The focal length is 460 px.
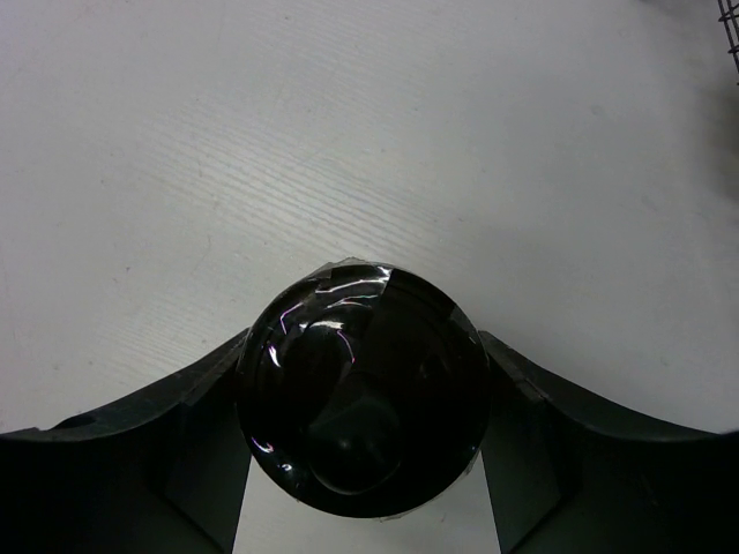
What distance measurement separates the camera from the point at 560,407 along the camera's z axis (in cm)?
8.1

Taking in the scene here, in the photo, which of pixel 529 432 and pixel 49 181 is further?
pixel 49 181

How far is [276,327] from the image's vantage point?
0.11 metres

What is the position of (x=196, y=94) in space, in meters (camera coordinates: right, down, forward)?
(-0.082, -0.088, 0.219)

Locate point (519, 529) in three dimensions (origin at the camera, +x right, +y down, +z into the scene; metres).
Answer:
(0.033, 0.054, 0.095)

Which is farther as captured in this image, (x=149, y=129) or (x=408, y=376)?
(x=149, y=129)

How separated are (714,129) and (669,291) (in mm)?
80

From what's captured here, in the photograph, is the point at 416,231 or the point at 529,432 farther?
the point at 416,231

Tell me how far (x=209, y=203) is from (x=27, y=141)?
96 millimetres

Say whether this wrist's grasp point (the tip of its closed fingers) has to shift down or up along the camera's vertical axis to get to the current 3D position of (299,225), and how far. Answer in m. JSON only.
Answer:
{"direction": "up", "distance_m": 0.044}

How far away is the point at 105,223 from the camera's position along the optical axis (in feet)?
0.72

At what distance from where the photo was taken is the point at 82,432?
6.7cm

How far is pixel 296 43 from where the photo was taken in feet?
0.72

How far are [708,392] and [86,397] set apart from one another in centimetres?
29.7

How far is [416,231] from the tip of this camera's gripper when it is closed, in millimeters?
82

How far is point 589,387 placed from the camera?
21.3 centimetres

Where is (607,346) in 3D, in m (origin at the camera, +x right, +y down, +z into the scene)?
(0.114, 0.034, 0.213)

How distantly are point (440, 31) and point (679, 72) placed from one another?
115 millimetres

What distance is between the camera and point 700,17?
214mm

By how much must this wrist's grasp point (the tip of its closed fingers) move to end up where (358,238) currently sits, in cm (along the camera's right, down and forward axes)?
(-0.3, -3.8, 6.7)

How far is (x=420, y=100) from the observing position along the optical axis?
216 millimetres

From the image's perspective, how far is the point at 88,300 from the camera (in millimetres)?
219

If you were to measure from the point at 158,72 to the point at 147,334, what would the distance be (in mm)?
127

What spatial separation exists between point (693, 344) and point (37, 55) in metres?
0.35

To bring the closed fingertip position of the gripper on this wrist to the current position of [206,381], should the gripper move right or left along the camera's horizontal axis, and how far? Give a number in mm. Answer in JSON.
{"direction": "left", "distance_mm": 35}
